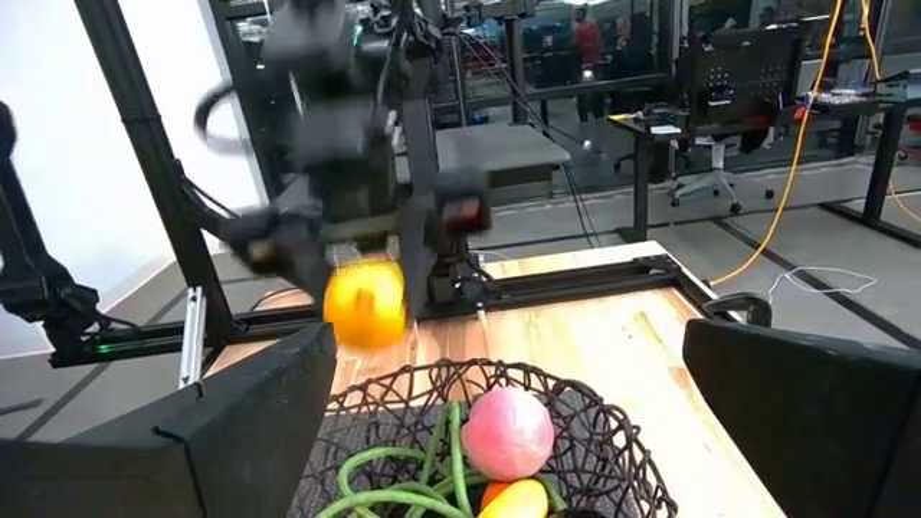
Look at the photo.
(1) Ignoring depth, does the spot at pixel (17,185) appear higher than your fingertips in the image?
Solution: Yes.
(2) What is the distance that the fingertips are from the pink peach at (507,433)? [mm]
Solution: Close to 282 mm.
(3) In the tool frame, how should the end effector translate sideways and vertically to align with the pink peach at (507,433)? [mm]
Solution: It's 18 mm to the right and 201 mm down.
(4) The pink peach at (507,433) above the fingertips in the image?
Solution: No.
